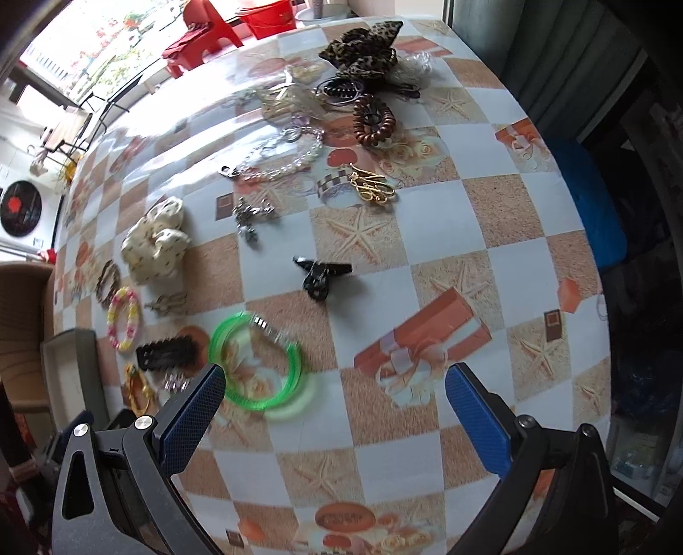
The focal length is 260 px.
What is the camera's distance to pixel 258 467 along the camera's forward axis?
0.187 m

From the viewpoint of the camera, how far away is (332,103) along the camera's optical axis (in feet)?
0.717

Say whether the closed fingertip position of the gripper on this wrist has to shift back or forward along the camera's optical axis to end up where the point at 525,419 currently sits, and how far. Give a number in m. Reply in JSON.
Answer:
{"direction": "back", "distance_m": 0.064}

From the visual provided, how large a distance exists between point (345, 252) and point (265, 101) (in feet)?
0.596

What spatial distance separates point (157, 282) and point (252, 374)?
0.143 metres

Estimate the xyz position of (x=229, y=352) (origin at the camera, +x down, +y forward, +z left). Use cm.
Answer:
(5.1, 20.5, 8.9)

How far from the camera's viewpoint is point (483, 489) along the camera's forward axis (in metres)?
0.153

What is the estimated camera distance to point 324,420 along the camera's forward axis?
186mm

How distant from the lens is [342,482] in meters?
0.175

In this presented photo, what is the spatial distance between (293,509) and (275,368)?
0.140 metres

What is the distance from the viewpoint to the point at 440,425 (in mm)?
171

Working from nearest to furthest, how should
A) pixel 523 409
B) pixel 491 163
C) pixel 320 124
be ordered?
1. pixel 523 409
2. pixel 491 163
3. pixel 320 124

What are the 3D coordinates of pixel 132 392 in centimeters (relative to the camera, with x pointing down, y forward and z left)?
(11.6, 21.9, 23.2)

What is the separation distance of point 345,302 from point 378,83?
228mm

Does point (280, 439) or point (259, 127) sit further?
point (259, 127)

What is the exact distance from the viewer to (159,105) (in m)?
0.273

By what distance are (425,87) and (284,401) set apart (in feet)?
1.114

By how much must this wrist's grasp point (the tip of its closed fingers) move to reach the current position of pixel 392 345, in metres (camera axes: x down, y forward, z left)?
(0.003, 0.057, -0.041)

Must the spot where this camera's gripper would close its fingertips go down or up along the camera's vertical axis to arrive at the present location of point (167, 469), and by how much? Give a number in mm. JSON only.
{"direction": "down", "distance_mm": 21}

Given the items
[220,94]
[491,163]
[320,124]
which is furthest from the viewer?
[220,94]

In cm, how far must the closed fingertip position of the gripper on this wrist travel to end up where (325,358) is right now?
6.5

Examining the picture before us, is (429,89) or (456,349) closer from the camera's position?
(456,349)

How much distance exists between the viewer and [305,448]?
184 millimetres

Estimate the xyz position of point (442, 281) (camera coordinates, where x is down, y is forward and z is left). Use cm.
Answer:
(-0.8, 18.6, -8.1)

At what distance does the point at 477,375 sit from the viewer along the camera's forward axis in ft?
0.563

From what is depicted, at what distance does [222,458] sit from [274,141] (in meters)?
0.310
